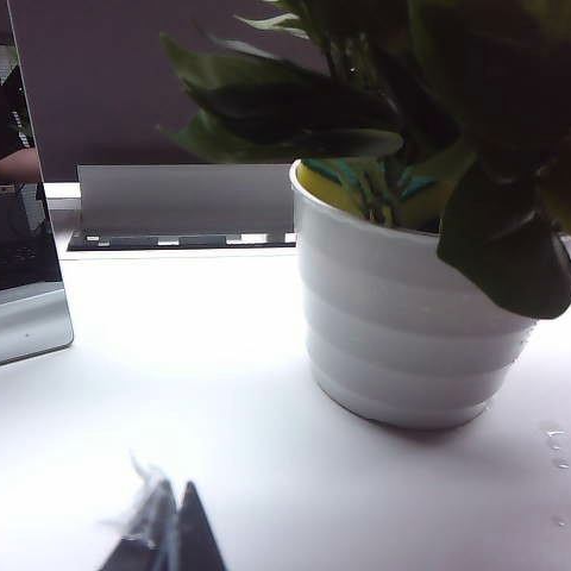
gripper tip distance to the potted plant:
5.2 inches
